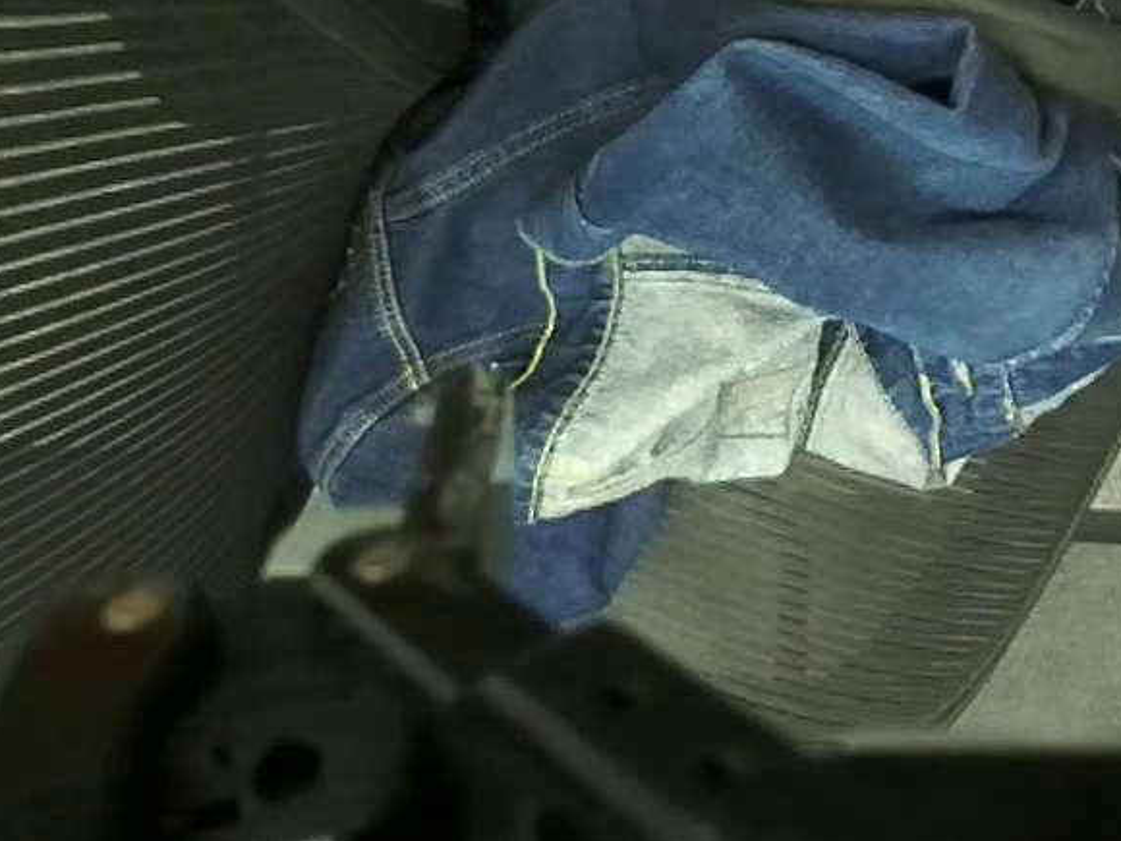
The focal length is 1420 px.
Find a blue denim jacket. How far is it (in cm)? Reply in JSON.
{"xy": [774, 234], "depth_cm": 49.6}
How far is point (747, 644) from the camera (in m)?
0.88
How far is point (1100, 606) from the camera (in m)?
1.38
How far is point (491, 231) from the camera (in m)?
0.66
